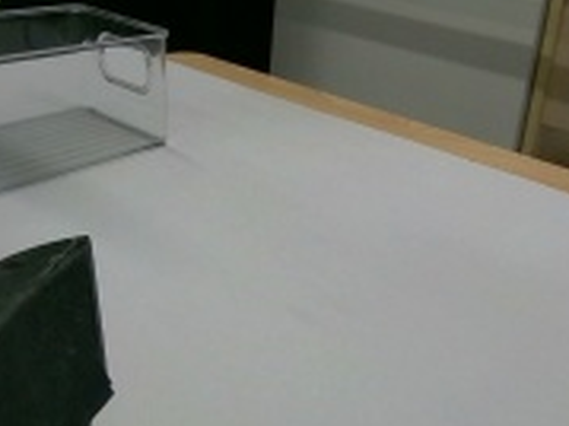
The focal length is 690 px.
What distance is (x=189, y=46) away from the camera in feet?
5.255

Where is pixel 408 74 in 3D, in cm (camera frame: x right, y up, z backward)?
(30.6, 33.8, -167.3)

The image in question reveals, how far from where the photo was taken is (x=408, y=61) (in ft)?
5.451

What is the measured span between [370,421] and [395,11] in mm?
1522

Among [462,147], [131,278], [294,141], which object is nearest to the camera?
[131,278]

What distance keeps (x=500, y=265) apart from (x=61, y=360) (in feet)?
0.939

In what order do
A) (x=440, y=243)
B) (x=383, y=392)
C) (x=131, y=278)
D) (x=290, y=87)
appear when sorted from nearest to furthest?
(x=383, y=392)
(x=131, y=278)
(x=440, y=243)
(x=290, y=87)

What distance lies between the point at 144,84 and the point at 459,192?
0.204 meters

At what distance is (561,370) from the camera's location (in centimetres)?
26.5

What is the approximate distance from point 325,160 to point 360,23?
1.348 metres

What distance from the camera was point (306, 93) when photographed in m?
0.650

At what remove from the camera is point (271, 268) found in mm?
328

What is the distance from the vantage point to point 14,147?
38.8 cm

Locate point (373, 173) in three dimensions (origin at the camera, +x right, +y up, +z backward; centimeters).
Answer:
(5.7, 2.5, -43.4)

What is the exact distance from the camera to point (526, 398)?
0.820 feet

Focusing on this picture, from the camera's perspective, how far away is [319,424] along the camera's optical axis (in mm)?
237

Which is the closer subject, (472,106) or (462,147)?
(462,147)

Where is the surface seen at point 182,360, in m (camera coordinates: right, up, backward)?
(-0.038, -0.056, -0.266)

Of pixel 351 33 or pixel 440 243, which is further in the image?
pixel 351 33

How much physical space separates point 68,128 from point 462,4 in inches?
50.81

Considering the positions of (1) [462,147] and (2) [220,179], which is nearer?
(2) [220,179]

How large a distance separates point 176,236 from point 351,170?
136 millimetres

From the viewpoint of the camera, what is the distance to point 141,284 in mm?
312
